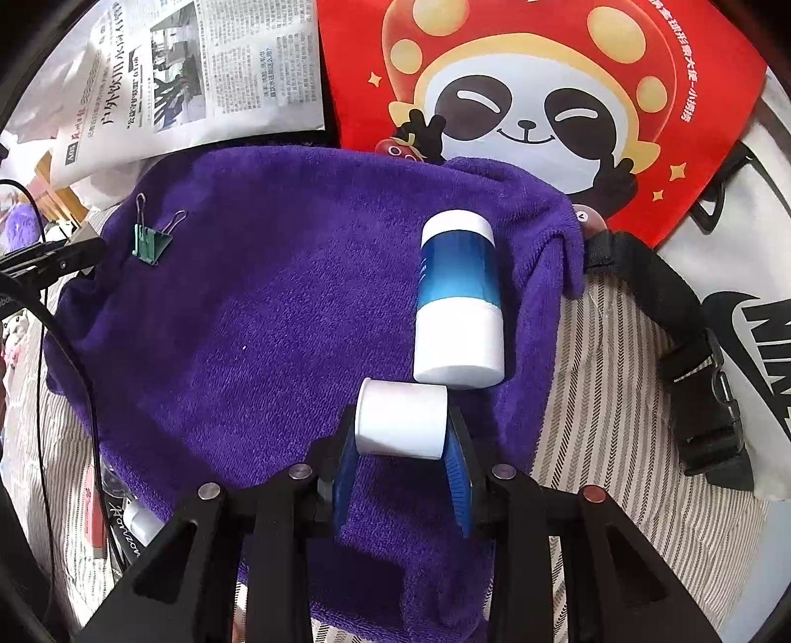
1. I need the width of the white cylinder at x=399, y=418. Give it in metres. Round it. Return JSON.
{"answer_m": 0.03}
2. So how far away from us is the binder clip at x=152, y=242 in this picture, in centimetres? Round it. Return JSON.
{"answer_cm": 16}
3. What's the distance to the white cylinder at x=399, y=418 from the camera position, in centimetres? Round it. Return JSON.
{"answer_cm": 10}
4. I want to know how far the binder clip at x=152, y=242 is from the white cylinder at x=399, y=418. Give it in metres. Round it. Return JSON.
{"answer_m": 0.21}
